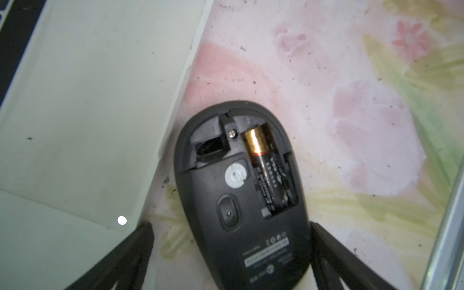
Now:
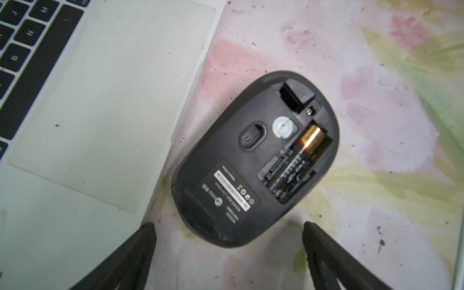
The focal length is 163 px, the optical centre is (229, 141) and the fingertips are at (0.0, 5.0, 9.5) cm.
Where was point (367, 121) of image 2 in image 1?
[357, 142]
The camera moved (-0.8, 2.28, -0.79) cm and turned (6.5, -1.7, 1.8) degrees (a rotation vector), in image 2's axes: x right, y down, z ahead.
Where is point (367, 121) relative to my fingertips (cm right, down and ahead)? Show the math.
Match in image 1: (357, 142)
Lens distortion: small
Without the rotation = (357, 142) rotated by (-6.5, 1.7, -1.8) degrees = (366, 157)
Shift in y = 157 - 121 = 36 px
Pixels from centre = 157 - 141 = 16 px
Depth = (focal length · move down - pixels from centre · move ahead) / shift = (163 · 2.28 - 16 · (-0.79)) / 36 = (371.64 - (-12.64)) / 36 = 384.28 / 36 = 10.7 cm
Right of the camera = (x - centre x) · depth / focal length = (367 - 229) · 10.7 / 163 = 9.1 cm
Down from the camera = (y - centre y) · depth / focal length = (121 - 141) · 10.7 / 163 = -1.3 cm
From the fingertips = (right, down, depth) - fingertips = (9.1, -1.3, 10.7) - (0.0, 5.0, 9.5) = (9.1, -6.3, 1.2) cm
Is that point where the fingertips would close? no
